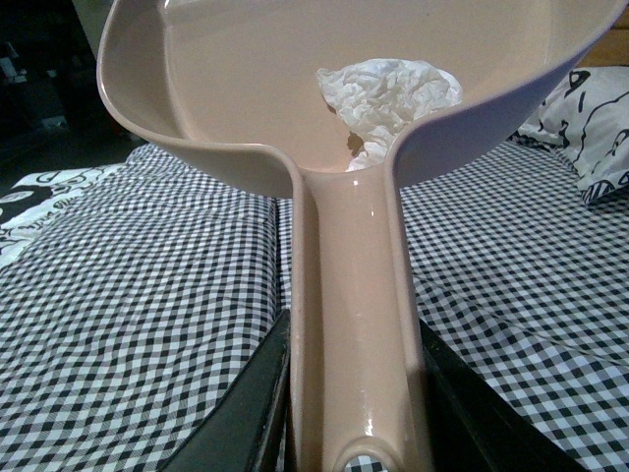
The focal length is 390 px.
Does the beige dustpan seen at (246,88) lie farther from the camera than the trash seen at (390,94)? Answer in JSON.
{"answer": true}
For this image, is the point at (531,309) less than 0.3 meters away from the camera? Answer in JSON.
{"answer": false}
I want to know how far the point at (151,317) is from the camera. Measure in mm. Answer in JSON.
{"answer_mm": 530}
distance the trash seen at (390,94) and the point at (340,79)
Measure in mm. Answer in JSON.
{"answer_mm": 26}
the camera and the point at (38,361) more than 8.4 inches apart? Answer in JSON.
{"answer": true}
